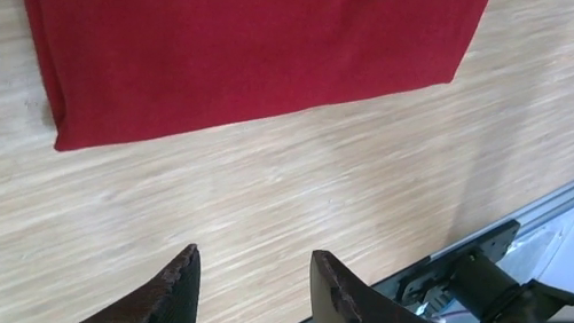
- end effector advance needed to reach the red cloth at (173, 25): 0.100 m
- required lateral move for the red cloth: left
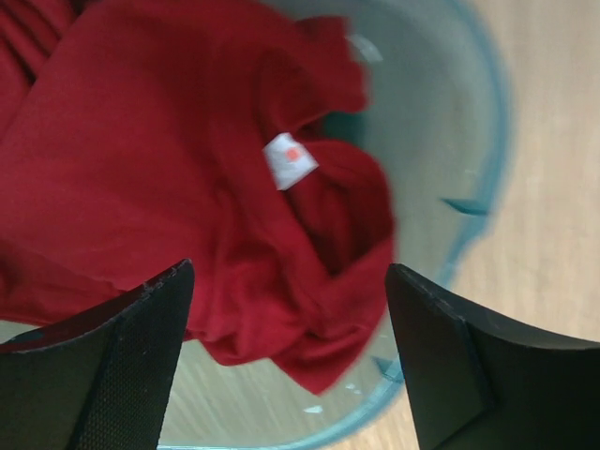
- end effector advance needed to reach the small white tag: 0.075 m
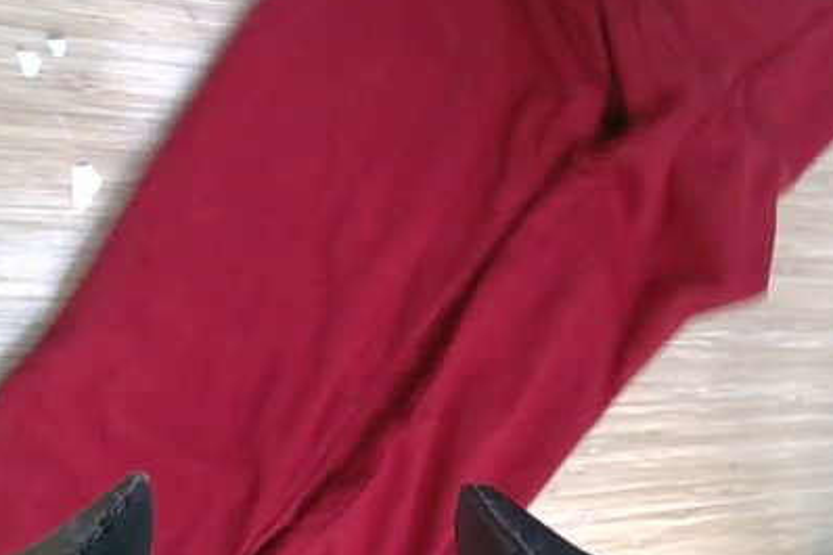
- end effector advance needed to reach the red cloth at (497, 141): 0.199 m
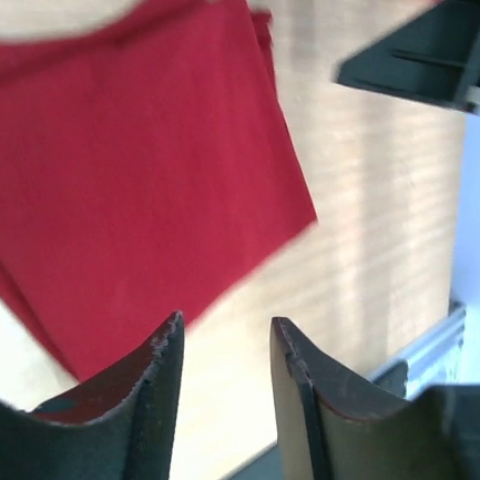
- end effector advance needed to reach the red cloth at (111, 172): 0.158 m
